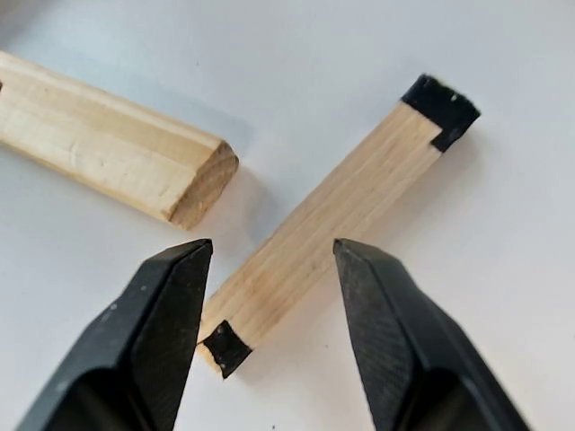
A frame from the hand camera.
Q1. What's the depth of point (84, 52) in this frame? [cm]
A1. About 13 centimetres.

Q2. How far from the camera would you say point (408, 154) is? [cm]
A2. About 10 centimetres.

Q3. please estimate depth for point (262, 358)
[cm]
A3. About 10 centimetres.

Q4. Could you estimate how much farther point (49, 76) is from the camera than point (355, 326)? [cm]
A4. About 2 centimetres.

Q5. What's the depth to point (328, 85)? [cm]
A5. About 11 centimetres.

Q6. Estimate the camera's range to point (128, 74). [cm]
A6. About 12 centimetres.

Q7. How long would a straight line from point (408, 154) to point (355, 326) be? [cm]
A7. About 6 centimetres.

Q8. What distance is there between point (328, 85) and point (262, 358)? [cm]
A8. About 11 centimetres.

